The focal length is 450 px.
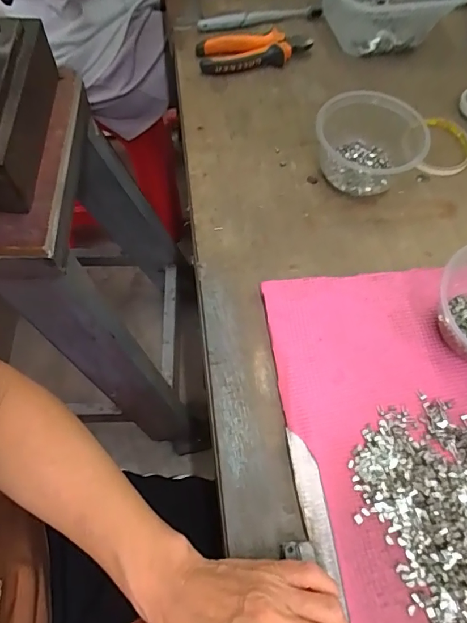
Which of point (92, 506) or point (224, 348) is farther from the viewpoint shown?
point (224, 348)

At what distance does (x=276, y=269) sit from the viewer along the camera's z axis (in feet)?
1.469

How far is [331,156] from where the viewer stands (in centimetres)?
50.8

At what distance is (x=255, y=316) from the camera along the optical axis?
42.5 cm

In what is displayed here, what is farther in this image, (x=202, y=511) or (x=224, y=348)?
(x=202, y=511)

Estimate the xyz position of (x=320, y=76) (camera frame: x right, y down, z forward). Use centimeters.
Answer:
(11.5, -31.1, 59.3)

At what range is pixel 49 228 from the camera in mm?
505

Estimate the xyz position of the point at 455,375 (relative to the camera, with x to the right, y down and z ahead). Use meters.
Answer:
(0.196, 0.057, 0.396)

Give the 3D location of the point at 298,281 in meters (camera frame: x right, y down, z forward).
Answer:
(0.063, -0.029, 0.432)

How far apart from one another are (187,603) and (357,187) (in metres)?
0.414

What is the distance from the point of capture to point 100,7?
74.5 centimetres

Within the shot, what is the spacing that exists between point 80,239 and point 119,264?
17.5 cm

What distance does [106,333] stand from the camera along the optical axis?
672 millimetres

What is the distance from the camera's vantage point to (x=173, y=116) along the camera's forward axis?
132.4 cm

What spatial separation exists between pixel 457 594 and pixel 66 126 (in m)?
0.630

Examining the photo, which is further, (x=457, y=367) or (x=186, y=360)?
(x=186, y=360)

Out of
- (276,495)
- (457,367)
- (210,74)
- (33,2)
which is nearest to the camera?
(276,495)

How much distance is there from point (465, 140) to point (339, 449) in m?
0.412

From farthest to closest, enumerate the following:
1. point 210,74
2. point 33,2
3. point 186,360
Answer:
point 186,360 > point 33,2 > point 210,74

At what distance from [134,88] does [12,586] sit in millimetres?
795

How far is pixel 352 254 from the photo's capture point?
17.97 inches

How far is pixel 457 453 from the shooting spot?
0.364 metres

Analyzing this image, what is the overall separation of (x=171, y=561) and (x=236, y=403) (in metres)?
0.131
